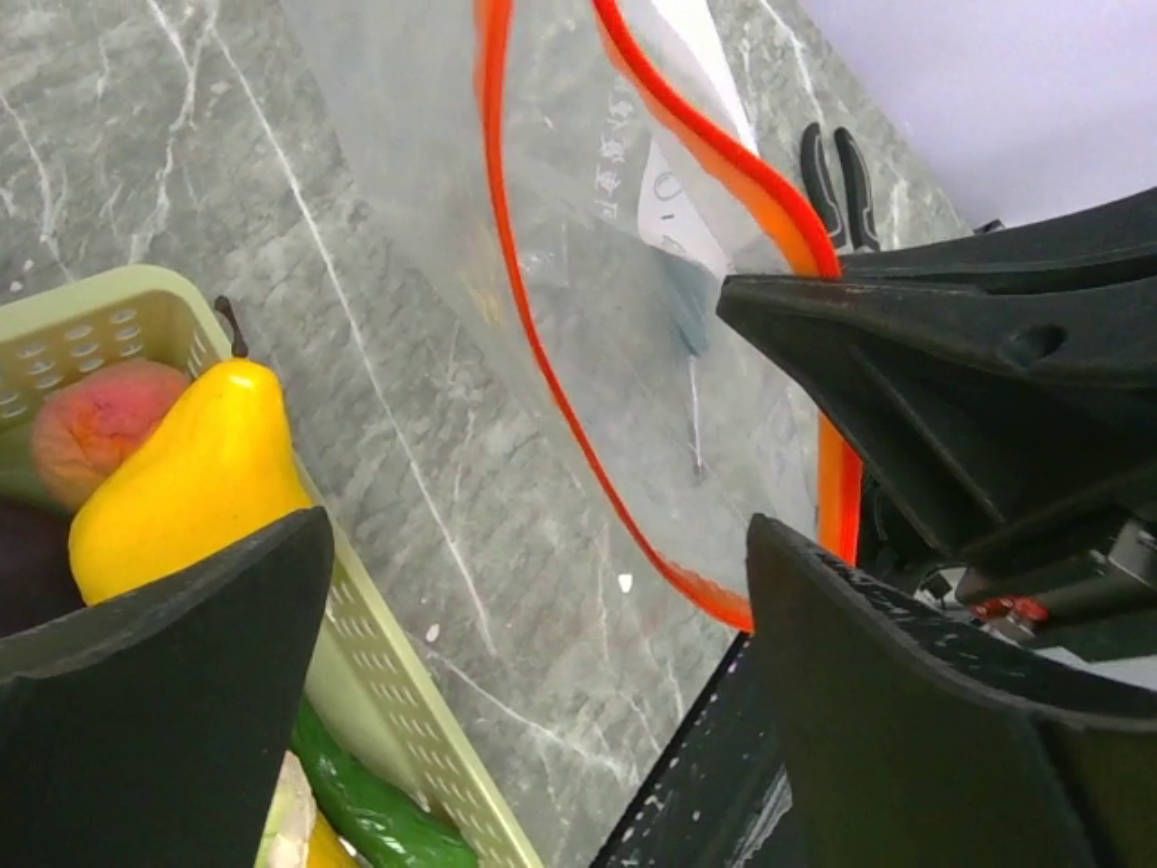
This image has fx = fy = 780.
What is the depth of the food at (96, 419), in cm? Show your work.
Physical size ≈ 5.3 cm
Opposite edges: (40, 475), (154, 362)
Size in pixels = √((154 − 40)² + (475 − 362)²) = 161 px
Distance from the camera = focal length × physical size / size in pixels = 780 × 5.3 / 161 = 25.7 cm
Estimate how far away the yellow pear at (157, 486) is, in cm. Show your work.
Physical size ≈ 6.8 cm
Opposite edges: (71, 529), (287, 423)
Size in pixels = √((287 − 71)² + (529 − 423)²) = 241 px
Distance from the camera = focal length × physical size / size in pixels = 780 × 6.8 / 241 = 22.0 cm
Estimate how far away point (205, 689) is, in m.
0.10
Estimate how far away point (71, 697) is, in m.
0.07
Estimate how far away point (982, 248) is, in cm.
14.5
